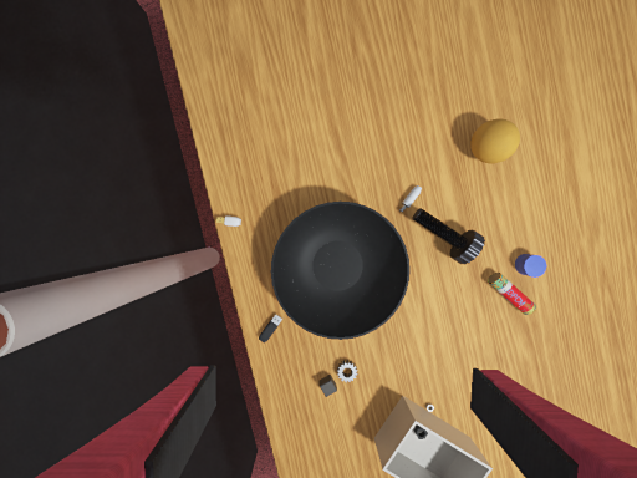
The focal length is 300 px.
<question>Tell me if the cube at 327,385 is nearer to the camera than 23cm. Yes or no?</question>
<answer>No.</answer>
<question>Please compute the straight-line distance between the cube at 327,385 and the ball at 495,141.</question>
<answer>39.5cm.</answer>
<question>Checking: how far is the bowl at 340,270 from the gear at 342,367?</question>
<answer>14.0cm.</answer>
<question>How far would I have to move to get from the plug at 270,329 to the bolt at 462,244 in a straight line?</question>
<answer>29.2cm.</answer>
